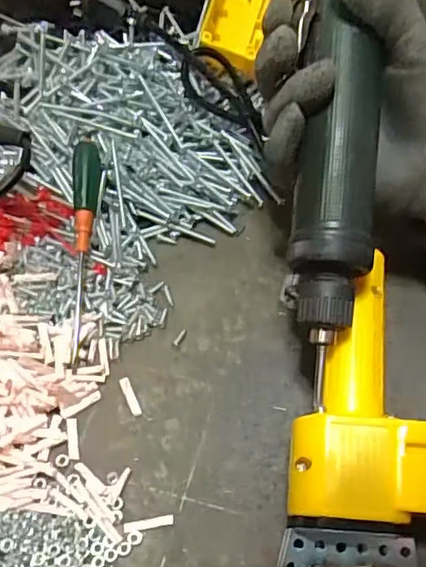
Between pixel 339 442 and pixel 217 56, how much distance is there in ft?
0.94

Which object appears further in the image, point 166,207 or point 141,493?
point 166,207

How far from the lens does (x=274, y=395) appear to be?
0.32 meters

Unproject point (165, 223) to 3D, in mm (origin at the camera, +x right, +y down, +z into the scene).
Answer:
(-30, -37, 383)

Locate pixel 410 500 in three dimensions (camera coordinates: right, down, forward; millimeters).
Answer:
(90, 99, 238)

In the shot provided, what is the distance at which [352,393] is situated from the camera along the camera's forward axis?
0.27m

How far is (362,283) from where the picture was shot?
0.29 metres

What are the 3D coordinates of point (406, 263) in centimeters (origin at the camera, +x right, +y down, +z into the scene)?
(12.3, -1.1, 35.1)

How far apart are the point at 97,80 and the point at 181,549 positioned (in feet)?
1.04

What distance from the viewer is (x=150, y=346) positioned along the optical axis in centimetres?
34.3

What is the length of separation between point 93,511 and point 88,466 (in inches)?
1.00

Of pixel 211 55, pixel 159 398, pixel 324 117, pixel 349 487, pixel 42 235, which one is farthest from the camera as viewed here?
pixel 211 55

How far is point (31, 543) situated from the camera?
0.920ft

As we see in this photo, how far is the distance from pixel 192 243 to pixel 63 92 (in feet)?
0.44

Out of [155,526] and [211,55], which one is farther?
[211,55]

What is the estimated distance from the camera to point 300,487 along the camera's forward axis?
25.4 cm

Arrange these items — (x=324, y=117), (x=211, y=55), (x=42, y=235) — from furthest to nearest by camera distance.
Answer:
(x=211, y=55) → (x=42, y=235) → (x=324, y=117)

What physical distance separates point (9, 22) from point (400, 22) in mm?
300

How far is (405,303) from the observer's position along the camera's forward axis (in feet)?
1.14

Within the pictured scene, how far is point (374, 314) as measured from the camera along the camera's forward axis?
29.1 centimetres

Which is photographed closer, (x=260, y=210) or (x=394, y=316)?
(x=394, y=316)

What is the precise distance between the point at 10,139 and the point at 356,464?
240mm

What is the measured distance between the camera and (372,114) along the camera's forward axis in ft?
0.93
